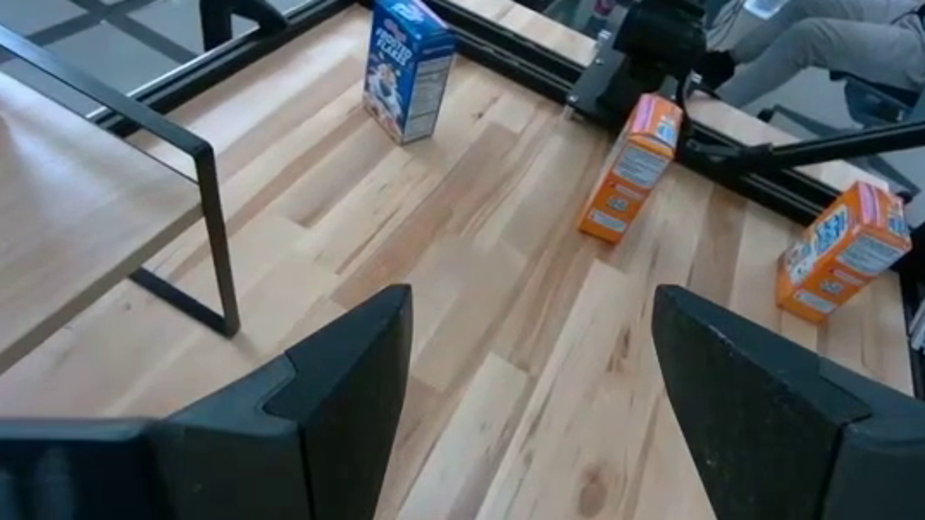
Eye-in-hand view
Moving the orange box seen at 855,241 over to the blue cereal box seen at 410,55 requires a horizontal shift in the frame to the left.
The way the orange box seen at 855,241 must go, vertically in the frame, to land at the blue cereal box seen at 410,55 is up.
